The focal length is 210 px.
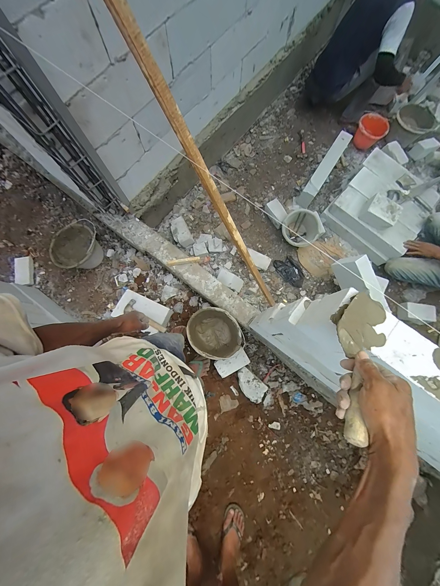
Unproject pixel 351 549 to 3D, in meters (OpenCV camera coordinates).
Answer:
(0.147, 0.288, 0.239)

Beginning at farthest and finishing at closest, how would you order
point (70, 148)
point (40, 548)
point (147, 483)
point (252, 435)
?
point (252, 435) → point (70, 148) → point (147, 483) → point (40, 548)

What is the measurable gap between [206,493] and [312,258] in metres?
1.67

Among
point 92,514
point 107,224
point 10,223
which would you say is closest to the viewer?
point 92,514

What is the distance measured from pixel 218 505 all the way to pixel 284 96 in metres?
3.24

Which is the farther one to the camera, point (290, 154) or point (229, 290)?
point (290, 154)

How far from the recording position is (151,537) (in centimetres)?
20.3

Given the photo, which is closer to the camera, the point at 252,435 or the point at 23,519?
the point at 23,519

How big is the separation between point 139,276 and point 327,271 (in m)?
1.41

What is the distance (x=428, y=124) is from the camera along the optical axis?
178.1 centimetres

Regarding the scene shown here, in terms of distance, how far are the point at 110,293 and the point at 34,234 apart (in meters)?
0.85

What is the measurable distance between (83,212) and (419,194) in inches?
101.85

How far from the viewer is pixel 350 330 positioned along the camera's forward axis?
412 mm

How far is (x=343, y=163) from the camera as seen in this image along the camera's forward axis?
185.0 centimetres

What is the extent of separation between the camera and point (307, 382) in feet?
4.46

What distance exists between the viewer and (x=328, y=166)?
1566 mm

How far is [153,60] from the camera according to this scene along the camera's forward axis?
0.34 metres

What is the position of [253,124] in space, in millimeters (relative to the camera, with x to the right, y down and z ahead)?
(302, -1532, 1935)

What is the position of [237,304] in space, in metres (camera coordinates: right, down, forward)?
(0.107, 0.070, 1.315)

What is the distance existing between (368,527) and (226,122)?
2.04 metres

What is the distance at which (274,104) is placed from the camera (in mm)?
1981

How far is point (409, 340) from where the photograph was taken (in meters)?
0.45

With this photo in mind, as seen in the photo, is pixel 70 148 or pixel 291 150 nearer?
pixel 70 148
